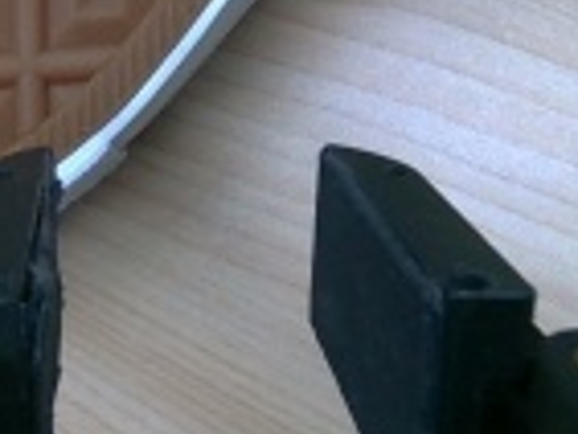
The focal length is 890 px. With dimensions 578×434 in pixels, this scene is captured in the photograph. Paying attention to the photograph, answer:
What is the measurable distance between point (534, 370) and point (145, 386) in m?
0.119

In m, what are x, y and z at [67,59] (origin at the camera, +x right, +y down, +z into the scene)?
(-0.038, -0.027, 0.148)

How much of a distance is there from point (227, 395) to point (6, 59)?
0.082 metres

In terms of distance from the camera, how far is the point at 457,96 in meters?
0.207

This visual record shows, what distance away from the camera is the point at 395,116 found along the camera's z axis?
8.04 inches

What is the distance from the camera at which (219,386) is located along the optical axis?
0.185 m

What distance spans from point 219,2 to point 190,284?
0.065 m

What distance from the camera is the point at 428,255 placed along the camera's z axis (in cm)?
8.2

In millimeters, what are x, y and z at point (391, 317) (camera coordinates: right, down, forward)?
(9, 9, 84)

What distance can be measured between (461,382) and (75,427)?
120 mm

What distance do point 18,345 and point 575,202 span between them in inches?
6.07

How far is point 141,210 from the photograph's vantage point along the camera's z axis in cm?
19.3

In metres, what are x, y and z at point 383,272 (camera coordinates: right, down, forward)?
(0.008, 0.005, 0.086)

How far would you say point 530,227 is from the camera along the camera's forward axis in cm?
20.1

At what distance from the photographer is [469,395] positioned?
3.12 inches

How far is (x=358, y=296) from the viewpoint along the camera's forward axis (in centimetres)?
9.3

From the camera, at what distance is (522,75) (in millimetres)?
209
